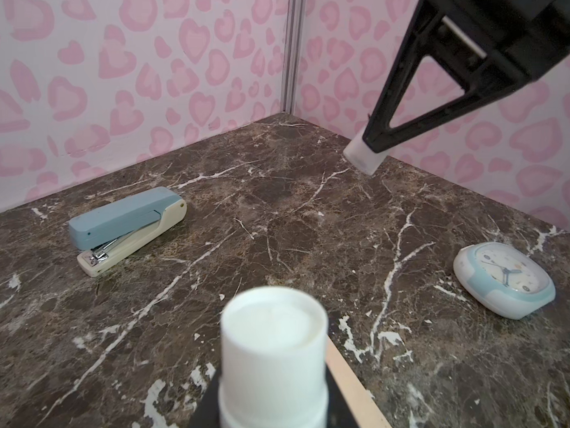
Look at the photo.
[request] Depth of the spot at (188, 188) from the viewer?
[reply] 19.3 inches
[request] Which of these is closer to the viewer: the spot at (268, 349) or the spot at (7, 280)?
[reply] the spot at (268, 349)
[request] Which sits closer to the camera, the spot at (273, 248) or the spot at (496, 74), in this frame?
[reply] the spot at (496, 74)
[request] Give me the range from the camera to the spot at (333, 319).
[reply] 13.0 inches
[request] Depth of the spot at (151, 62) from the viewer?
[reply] 20.3 inches
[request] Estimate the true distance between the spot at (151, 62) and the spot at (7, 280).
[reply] 16.0 inches
